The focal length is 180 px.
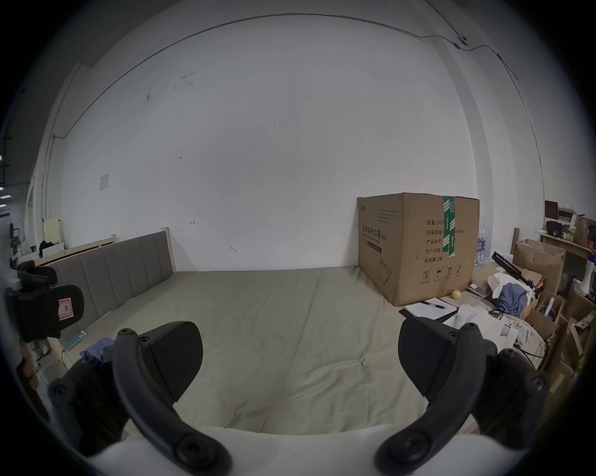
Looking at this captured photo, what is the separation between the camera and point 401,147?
3.676 ft

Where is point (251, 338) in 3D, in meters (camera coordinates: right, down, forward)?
(-0.160, 0.352, 0.542)

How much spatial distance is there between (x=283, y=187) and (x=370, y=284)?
83.4 cm

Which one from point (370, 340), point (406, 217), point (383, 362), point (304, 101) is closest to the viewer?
point (383, 362)

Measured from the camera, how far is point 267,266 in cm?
127.4

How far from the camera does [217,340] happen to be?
1.699ft

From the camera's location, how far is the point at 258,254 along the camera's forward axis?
1.260 metres

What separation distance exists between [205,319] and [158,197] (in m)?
1.182

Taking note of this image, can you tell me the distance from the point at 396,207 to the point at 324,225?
61.1 centimetres

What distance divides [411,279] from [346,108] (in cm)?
124.3

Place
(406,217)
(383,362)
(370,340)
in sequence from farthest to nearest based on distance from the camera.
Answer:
(406,217) > (370,340) > (383,362)

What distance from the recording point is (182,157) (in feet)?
3.689

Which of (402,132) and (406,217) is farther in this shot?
(402,132)

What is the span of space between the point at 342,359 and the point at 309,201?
0.982m

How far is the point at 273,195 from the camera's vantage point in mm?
1191

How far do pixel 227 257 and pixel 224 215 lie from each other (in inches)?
12.57

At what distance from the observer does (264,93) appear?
1.047 m

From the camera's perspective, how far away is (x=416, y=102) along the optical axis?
3.391 feet

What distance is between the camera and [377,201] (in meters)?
0.868

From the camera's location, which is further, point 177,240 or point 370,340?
point 177,240

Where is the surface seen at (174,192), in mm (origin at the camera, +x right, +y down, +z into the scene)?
(-991, -367, 1172)

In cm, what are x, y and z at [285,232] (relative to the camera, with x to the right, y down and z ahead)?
(-8.8, -4.3, 123.4)

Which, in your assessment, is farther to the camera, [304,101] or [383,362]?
[304,101]
